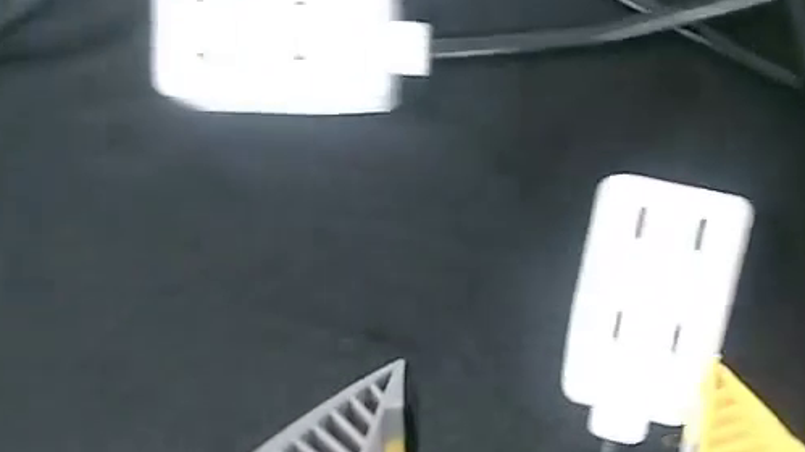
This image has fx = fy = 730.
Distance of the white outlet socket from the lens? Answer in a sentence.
The white outlet socket sits about 15.0 cm away.

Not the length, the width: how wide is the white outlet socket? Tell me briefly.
Just about 3.1 cm.

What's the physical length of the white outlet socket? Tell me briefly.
Estimated 5.7 cm.

